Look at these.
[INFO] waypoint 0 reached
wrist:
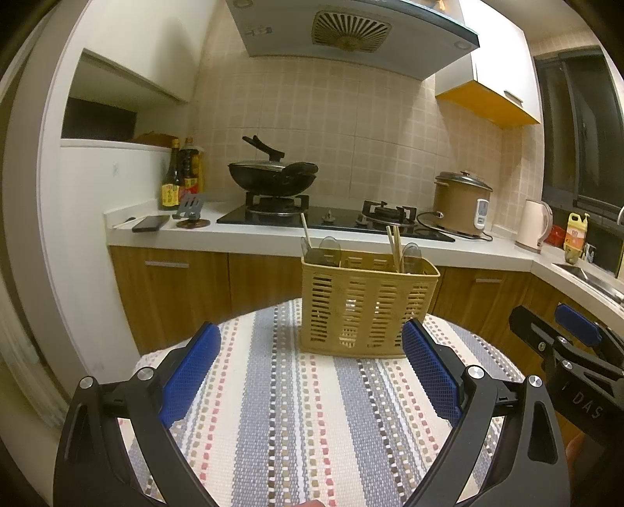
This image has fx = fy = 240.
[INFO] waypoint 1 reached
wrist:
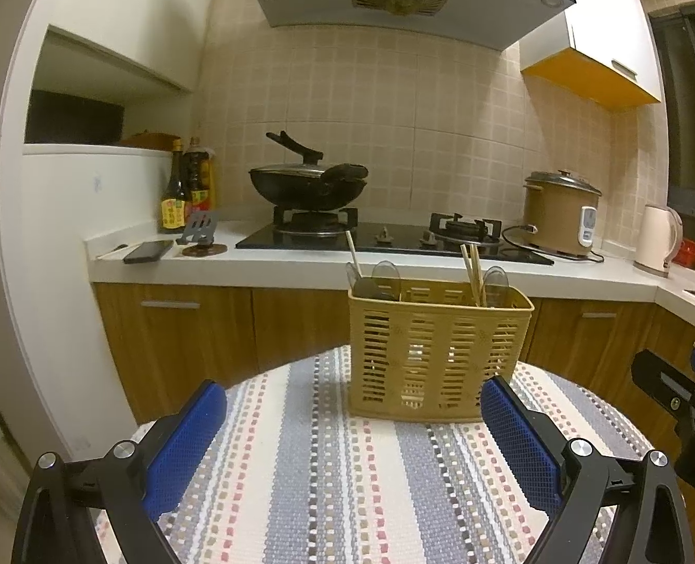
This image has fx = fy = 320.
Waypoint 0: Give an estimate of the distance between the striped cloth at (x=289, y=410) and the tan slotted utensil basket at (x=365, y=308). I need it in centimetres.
Around 16.3 cm.
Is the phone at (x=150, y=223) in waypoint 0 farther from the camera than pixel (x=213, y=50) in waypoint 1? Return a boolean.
False
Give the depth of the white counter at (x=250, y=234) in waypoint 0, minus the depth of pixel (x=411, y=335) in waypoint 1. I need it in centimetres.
23.7 cm.
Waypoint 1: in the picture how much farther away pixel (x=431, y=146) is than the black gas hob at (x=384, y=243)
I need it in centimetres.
Around 35.5 cm.
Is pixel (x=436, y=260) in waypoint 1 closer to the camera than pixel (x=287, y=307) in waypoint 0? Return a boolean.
False
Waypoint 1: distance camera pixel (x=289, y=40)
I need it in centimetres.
Around 89.9 cm.
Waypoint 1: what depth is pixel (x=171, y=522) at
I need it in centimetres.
Around 18.4 cm.
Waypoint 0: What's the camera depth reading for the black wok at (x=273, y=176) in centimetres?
Around 67.5 cm.
